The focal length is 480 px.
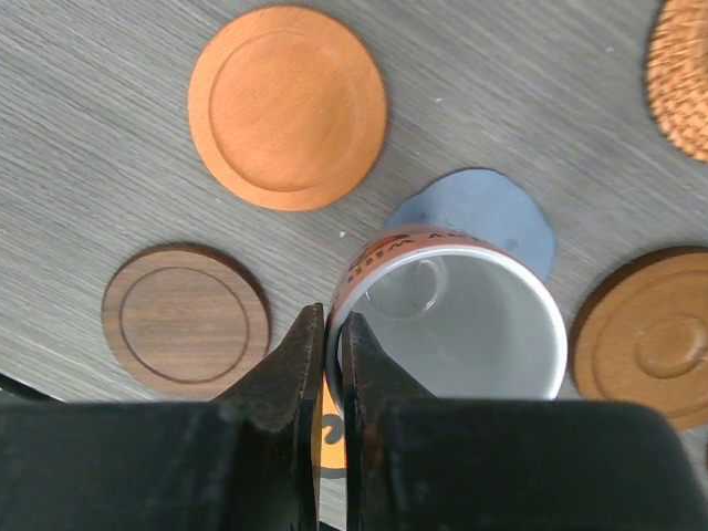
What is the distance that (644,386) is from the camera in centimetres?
26.8

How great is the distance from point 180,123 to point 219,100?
24mm

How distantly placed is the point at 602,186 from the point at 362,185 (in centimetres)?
11.8

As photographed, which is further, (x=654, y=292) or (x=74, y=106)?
(x=654, y=292)

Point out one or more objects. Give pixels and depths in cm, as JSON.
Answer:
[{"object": "cream-and-pink printed mug", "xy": [451, 321], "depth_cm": 18.7}, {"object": "plain orange round coaster", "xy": [287, 107], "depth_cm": 21.5}, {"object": "flat blue round coaster", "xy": [478, 211], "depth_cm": 23.8}]

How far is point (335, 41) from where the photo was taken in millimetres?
206

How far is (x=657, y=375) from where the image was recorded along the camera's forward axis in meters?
0.268

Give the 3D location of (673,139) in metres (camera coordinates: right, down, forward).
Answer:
(0.149, -0.059, 0.226)

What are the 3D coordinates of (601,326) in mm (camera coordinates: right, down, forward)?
(130, 32, 253)

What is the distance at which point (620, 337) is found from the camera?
0.256 meters

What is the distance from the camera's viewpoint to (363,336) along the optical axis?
11.7 cm

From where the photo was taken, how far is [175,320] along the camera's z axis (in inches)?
9.82

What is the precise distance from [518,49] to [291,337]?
175mm

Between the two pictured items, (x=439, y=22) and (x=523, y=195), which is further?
(x=523, y=195)

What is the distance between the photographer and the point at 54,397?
27.2 centimetres

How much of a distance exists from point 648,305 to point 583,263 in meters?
0.040

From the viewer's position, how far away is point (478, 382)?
0.529 feet
